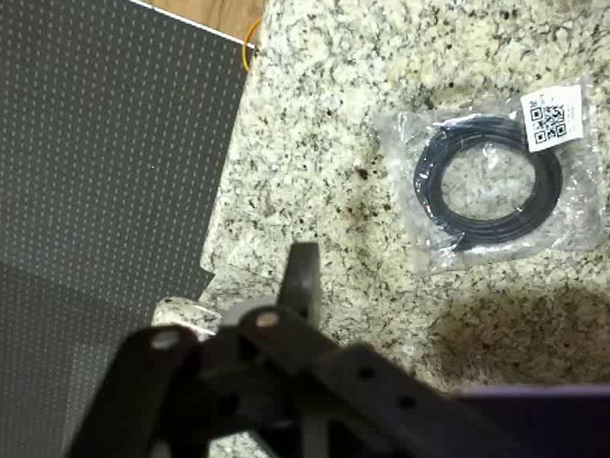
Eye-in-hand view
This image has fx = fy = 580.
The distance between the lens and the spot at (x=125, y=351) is 4 inches.
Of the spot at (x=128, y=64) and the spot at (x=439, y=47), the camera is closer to the spot at (x=439, y=47).
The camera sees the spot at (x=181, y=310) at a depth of 22 inches.
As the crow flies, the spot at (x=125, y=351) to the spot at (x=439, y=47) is 17 inches.
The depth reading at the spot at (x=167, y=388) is 4 inches.
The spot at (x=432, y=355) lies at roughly 25 inches from the camera.
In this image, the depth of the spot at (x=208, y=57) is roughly 57 inches.
